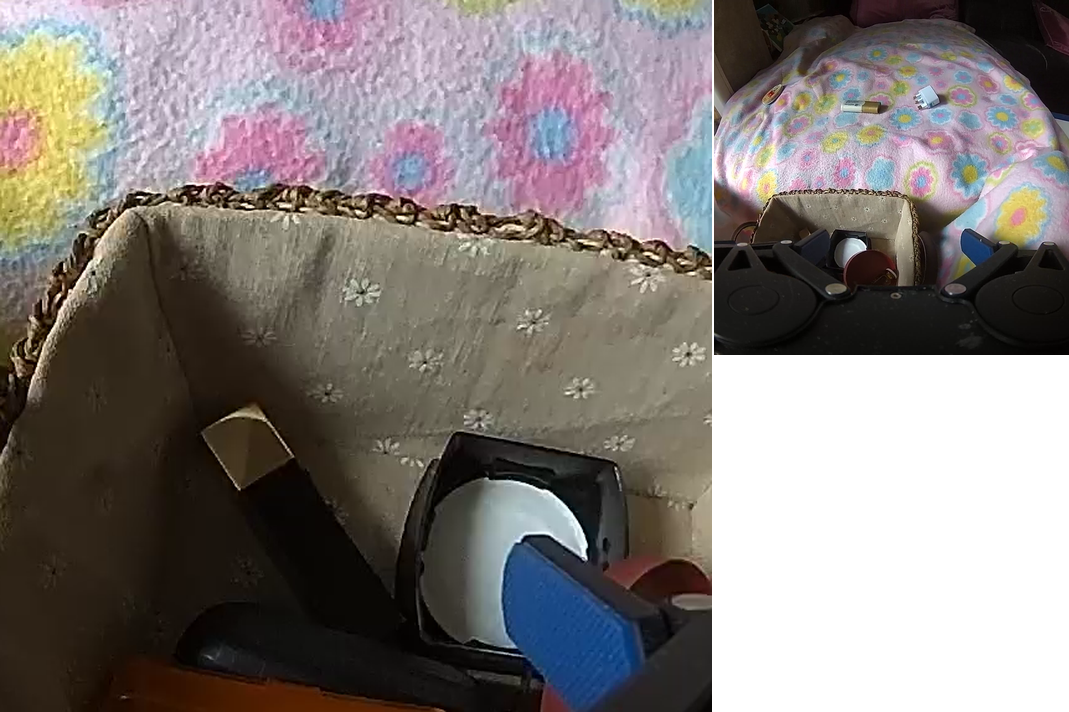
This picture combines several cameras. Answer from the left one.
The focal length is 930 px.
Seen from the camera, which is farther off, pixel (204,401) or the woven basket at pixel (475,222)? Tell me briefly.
I'd go with pixel (204,401).
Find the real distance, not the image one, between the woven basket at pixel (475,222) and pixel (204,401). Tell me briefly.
~9.6 cm
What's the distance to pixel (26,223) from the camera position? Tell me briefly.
Maybe 24.0 cm.
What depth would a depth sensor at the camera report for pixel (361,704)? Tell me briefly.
21.2 cm from the camera.
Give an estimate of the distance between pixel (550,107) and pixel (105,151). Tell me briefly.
About 12.6 cm, straight-line.
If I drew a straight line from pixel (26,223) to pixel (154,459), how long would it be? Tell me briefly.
About 7.4 cm, straight-line.
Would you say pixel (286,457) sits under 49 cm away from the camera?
yes
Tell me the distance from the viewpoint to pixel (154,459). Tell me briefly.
Looks like 25.0 cm.
